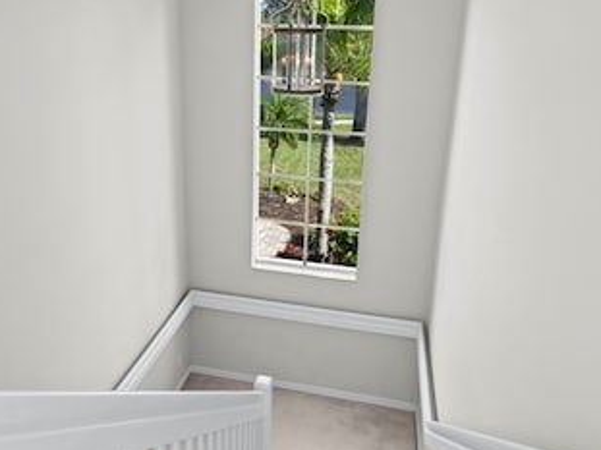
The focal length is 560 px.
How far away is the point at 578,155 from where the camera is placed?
1278mm

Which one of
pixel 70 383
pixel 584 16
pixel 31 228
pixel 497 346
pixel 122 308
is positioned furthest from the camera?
pixel 122 308

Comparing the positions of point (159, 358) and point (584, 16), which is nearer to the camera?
point (584, 16)

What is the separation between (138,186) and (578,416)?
2.72 m

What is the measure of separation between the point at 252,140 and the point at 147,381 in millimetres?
1785

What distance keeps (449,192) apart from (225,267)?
6.09 feet

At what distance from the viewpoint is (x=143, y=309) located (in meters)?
3.67

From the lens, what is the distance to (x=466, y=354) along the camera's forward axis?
8.21 ft

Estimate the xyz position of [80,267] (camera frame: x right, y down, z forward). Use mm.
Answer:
(-1101, 205, 2763)

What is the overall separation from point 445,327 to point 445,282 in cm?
26

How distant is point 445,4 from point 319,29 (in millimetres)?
1139

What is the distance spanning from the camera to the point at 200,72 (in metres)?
3.84

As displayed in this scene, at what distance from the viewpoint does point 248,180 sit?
4.12 meters

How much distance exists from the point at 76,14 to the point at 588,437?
96.4 inches

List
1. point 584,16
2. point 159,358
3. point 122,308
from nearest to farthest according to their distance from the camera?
point 584,16, point 122,308, point 159,358

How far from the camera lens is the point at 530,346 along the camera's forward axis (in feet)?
5.09

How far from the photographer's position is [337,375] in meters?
4.58

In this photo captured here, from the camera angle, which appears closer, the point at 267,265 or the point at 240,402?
the point at 240,402

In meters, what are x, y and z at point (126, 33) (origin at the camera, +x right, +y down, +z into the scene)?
(-0.96, -1.06, 2.96)

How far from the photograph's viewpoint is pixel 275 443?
13.6 ft

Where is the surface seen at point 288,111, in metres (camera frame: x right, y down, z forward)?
(-0.09, -0.84, 4.06)

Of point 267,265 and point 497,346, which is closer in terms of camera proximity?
point 497,346

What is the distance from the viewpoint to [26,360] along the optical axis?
2405 mm
